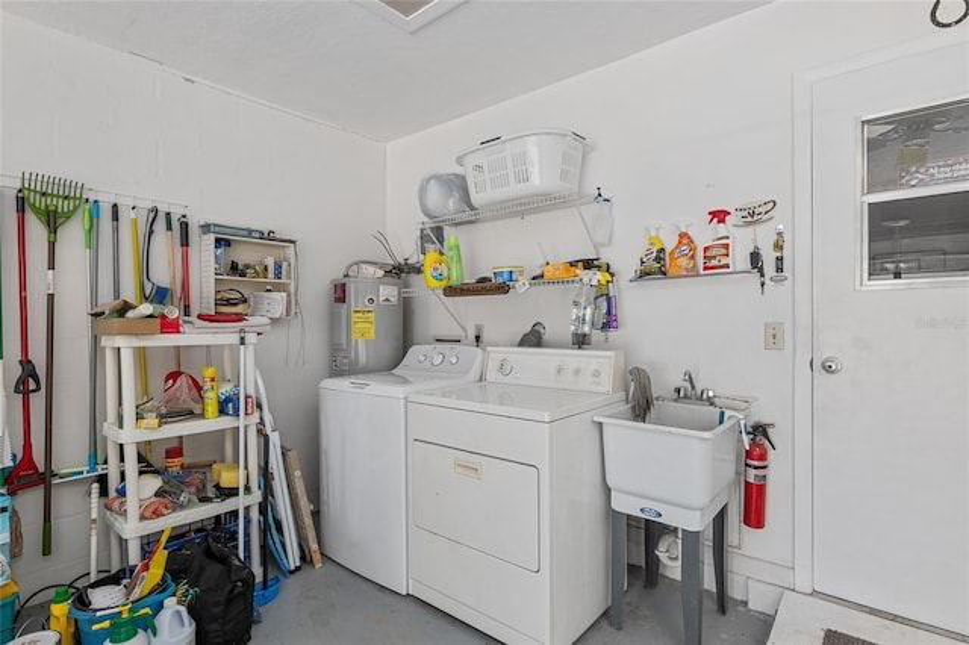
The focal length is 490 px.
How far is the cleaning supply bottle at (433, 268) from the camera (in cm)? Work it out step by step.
Opposite edges: (434, 246), (436, 289)
True span ≈ 23.9 cm
Apparent span = sqrt((436 - 434)^2 + (289 - 246)^2) = 43 px
Distance from the camera = focal length * true span / apparent span = 490 * 23.9 / 43 = 272.3 cm
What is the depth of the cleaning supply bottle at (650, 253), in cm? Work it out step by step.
Opposite edges: (652, 227), (651, 277)
True span ≈ 23.2 cm
Apparent span = sqrt((652 - 651)^2 + (277 - 227)^2) = 50 px
Distance from the camera = focal length * true span / apparent span = 490 * 23.2 / 50 = 227.4 cm
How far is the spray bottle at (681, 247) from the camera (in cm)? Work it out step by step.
Opposite edges: (682, 223), (682, 276)
True span ≈ 24.2 cm
Apparent span = 276 - 223 = 53 px
Distance from the camera = focal length * true span / apparent span = 490 * 24.2 / 53 = 223.7 cm
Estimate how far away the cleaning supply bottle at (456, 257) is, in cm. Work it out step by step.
Opposite edges: (451, 234), (457, 285)
True span ≈ 28.4 cm
Apparent span = sqrt((457 - 451)^2 + (285 - 234)^2) = 51 px
Distance from the camera = focal length * true span / apparent span = 490 * 28.4 / 51 = 272.9 cm
